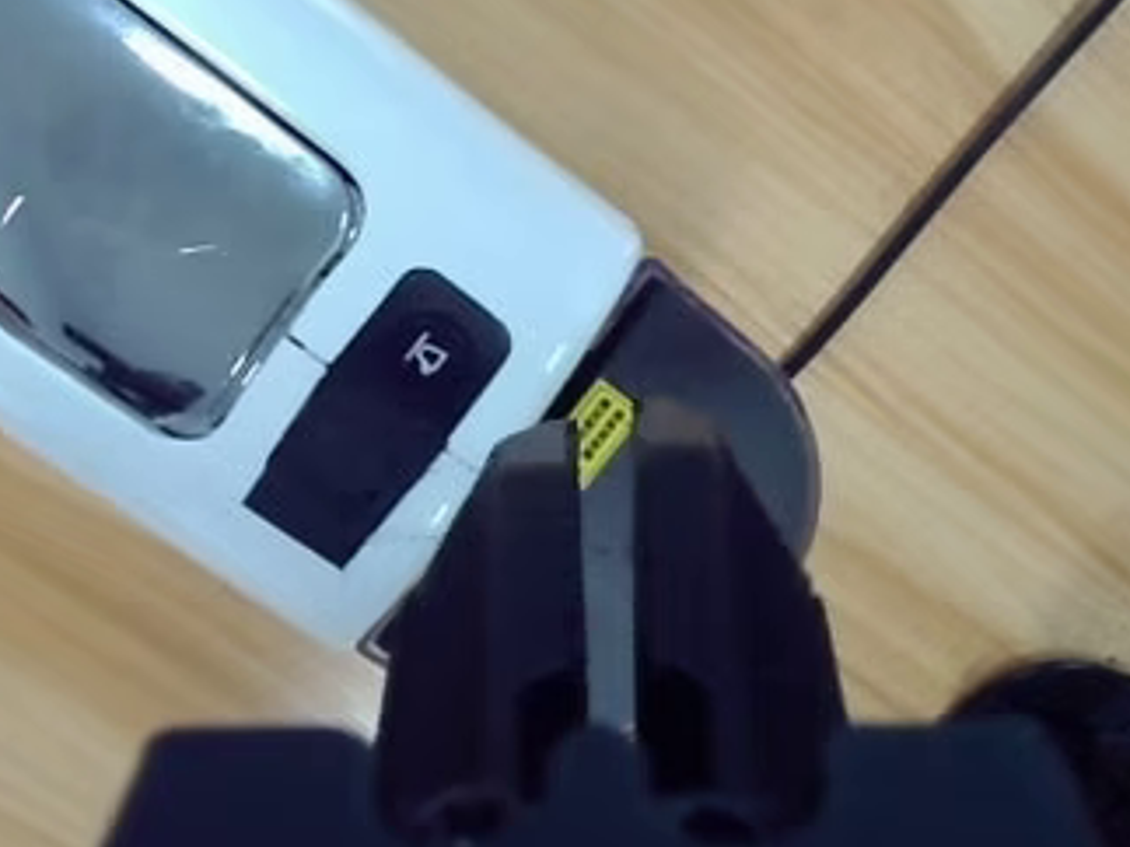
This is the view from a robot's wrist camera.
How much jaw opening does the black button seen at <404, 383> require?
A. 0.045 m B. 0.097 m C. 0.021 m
C
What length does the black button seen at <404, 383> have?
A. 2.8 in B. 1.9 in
B
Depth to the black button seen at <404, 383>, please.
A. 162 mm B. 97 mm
A
